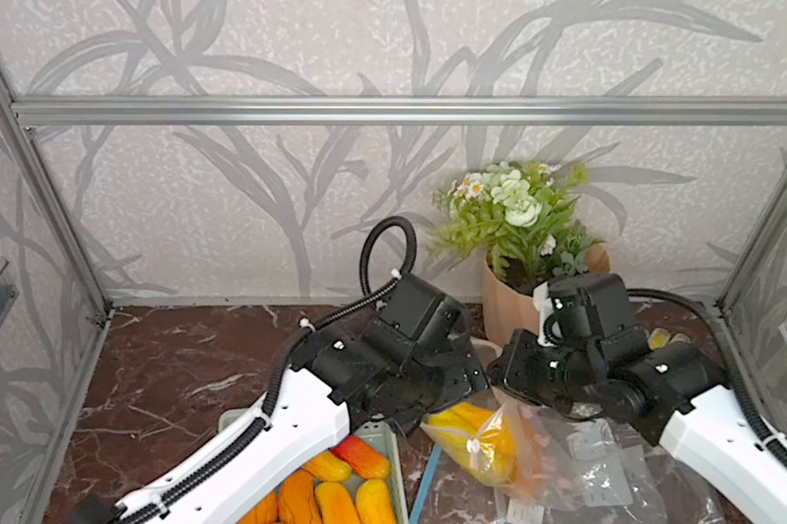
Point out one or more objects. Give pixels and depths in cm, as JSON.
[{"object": "orange mango right side", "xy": [371, 499], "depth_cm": 91.9}]
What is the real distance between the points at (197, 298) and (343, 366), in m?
0.817
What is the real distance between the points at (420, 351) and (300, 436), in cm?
15.4
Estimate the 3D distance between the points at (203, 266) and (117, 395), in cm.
28.0
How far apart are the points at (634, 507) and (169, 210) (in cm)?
87.7
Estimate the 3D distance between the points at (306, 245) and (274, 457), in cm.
73.6
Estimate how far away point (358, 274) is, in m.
0.715
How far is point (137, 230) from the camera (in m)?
1.145
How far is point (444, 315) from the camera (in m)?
0.601
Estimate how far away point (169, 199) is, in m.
1.098
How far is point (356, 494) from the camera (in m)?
0.931
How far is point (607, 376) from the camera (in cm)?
59.0
